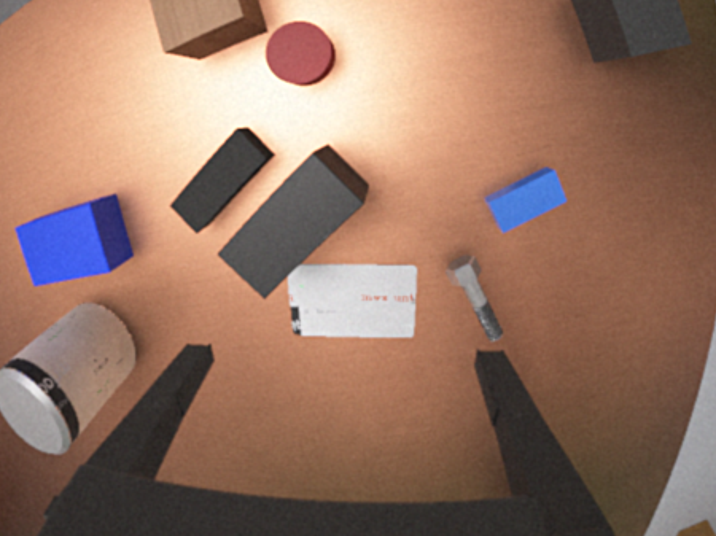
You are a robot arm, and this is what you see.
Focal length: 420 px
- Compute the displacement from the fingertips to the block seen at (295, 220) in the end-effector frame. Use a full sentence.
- It needs 1.3 in to the left, 0.3 in up and 4.2 in forward.
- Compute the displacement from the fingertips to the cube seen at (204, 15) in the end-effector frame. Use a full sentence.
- It needs 3.1 in to the left, 4.6 in up and 4.7 in forward.
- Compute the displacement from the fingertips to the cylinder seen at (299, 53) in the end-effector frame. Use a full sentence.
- It needs 1.3 in to the left, 3.7 in up and 5.7 in forward.
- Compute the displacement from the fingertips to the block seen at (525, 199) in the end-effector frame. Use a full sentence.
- It needs 3.9 in to the right, 0.4 in up and 5.7 in forward.
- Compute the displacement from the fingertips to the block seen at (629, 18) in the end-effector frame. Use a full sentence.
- It needs 5.6 in to the right, 4.9 in up and 4.6 in forward.
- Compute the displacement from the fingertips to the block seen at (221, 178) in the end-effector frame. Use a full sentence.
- It needs 3.3 in to the left, 0.9 in up and 5.6 in forward.
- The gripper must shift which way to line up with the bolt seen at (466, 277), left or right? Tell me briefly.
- right
